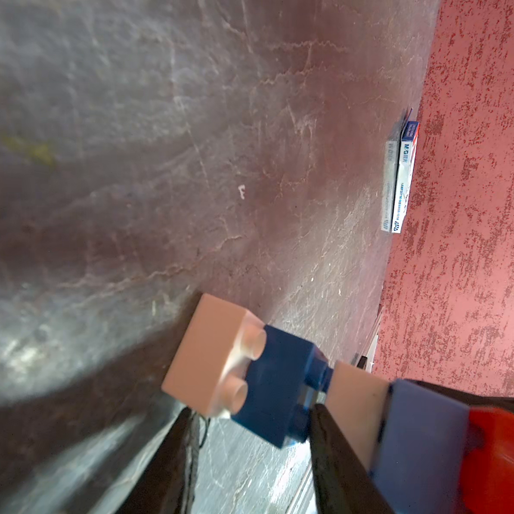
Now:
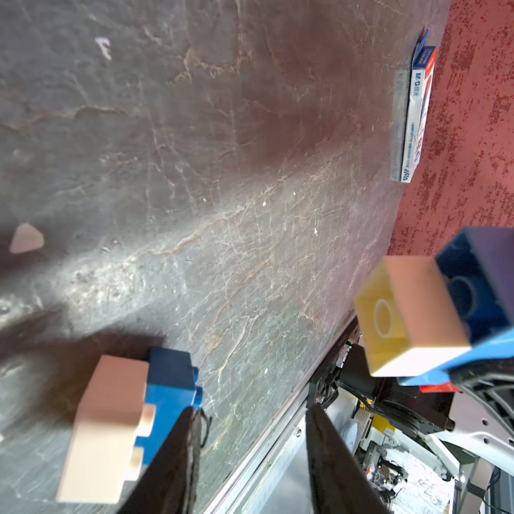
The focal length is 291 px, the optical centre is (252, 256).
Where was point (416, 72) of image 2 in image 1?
[405, 143]
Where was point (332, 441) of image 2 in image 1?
on the gripper
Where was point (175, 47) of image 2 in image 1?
[277, 176]
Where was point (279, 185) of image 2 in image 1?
[321, 261]
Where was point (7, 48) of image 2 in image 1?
[195, 212]
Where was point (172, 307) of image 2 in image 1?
hidden
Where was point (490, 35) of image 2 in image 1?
[455, 108]
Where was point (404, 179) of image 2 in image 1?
[395, 229]
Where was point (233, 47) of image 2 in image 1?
[306, 164]
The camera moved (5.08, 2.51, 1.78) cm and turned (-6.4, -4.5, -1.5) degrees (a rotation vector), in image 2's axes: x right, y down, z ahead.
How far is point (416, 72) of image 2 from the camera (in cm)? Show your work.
Same point in image 1: (405, 143)
Lens distortion: small, but non-square pixels can throw off triangulation
Depth ≈ 36.6 cm
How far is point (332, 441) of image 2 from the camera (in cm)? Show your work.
Same point in image 1: it moves with the camera, so can't triangulate
Depth ≈ 7.6 cm
